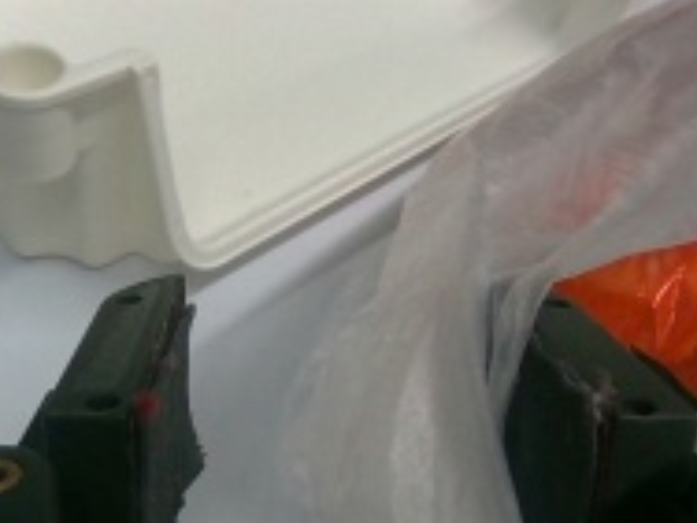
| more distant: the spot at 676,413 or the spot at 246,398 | the spot at 246,398 |
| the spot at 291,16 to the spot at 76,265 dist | 0.16 m |
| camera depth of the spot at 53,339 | 0.22 m |
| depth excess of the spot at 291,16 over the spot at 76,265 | 0.10 m |
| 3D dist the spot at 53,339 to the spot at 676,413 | 0.18 m |
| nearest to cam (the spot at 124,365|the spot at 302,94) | the spot at 124,365 |
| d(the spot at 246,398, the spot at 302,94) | 0.13 m |
